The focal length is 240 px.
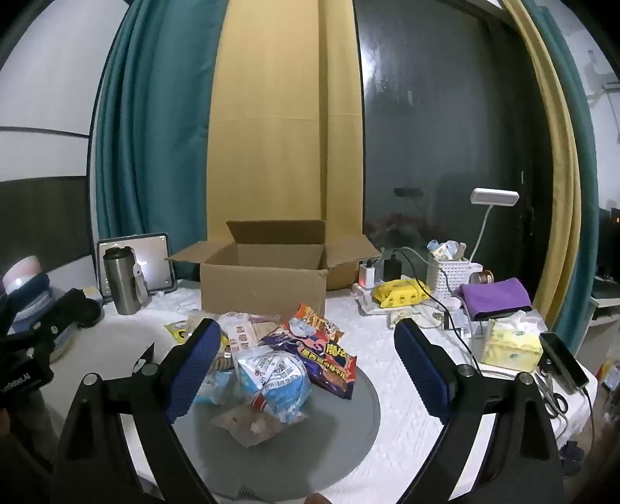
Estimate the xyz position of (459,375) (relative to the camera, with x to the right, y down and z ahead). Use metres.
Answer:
(0.054, 0.043, 0.064)

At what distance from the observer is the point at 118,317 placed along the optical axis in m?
0.435

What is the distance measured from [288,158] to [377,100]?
379 mm

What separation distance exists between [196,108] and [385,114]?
602 millimetres

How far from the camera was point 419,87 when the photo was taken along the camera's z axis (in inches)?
24.44

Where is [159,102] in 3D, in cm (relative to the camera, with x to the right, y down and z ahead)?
(-44.0, -44.8, 50.2)

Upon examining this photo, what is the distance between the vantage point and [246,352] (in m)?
0.248

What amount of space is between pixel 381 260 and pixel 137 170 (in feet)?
2.605

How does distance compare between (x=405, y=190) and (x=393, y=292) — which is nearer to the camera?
(x=393, y=292)

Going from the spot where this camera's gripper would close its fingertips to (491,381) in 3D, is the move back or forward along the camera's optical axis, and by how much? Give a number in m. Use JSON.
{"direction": "back", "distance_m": 0.072}

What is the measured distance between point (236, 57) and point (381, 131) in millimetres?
515

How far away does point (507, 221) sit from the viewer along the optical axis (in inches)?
29.83

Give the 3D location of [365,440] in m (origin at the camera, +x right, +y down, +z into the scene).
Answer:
(0.068, 0.220, 0.213)

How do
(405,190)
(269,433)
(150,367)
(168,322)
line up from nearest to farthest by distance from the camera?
(150,367) → (269,433) → (168,322) → (405,190)

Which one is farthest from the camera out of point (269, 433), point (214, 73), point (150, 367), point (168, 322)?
point (214, 73)

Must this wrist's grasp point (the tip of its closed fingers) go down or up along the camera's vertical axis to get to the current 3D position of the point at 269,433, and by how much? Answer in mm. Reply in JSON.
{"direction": "down", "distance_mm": 161}

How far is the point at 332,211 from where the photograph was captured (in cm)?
63.4

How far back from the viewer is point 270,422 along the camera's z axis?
0.701 ft

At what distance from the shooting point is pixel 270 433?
0.208 m

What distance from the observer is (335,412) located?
26.2cm

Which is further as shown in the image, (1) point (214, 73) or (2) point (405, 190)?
(2) point (405, 190)

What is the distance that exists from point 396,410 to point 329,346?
0.465ft

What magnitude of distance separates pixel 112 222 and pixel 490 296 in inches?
42.47

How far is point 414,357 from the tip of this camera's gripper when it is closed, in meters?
0.062

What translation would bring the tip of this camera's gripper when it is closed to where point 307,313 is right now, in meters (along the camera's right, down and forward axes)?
(0.000, 0.074, 0.302)

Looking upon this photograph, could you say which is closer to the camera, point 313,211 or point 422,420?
point 422,420

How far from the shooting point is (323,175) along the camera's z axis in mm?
638
